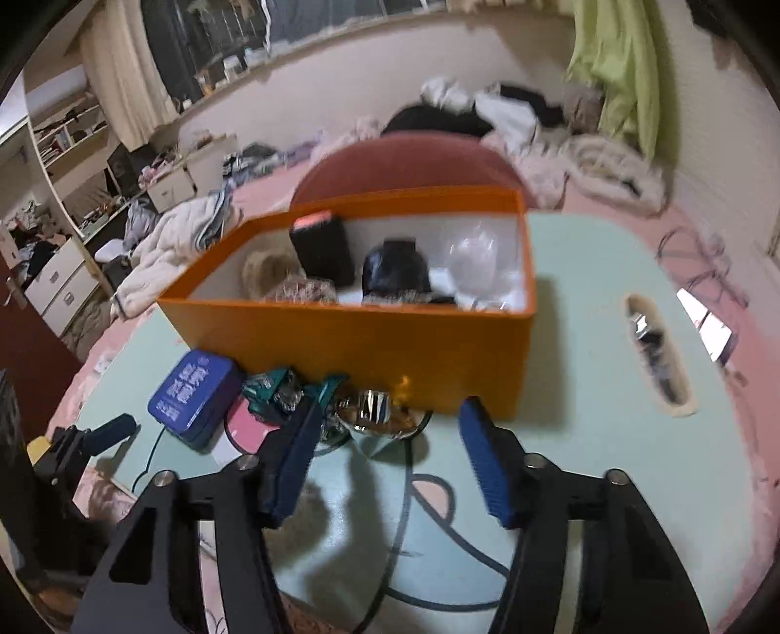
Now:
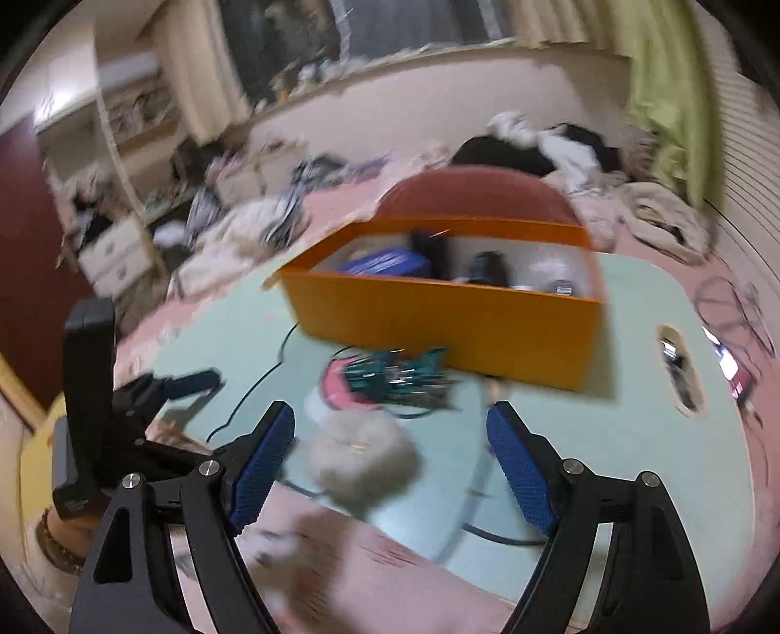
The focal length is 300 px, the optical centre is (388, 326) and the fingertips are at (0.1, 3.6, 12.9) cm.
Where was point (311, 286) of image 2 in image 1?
[194, 314]
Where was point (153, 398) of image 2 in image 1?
[76, 457]
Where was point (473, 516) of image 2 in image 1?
[398, 579]
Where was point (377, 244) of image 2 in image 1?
[279, 241]
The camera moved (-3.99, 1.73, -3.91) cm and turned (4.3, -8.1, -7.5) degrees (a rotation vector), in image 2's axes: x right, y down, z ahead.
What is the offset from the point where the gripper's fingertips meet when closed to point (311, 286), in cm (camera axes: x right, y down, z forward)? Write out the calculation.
Same point in image 1: (194, 314)
Lens distortion: too large to triangulate
Depth by eye ≈ 21.7 cm
Right of the camera ≈ -5.7 cm
Down from the camera ≈ -3.0 cm
From the fingertips = (right, down, depth) - fingertips = (-5.7, -3.0, 21.7) - (0.1, 3.6, 12.9) = (-5.8, -6.6, 8.8) cm
Would closing now pinch that exact spot? no
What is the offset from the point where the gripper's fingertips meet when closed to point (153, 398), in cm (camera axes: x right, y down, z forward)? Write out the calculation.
Same point in image 1: (76, 457)
Lens distortion: too large to triangulate
Depth by eye ≈ 16.2 cm
Right of the camera ≈ -16.8 cm
Down from the camera ≈ 5.2 cm
From the fingertips = (right, down, depth) - fingertips = (-16.8, 5.2, 16.2) - (0.1, 3.6, 12.9) = (-16.9, 1.6, 3.3) cm
Would closing now pinch that exact spot? no
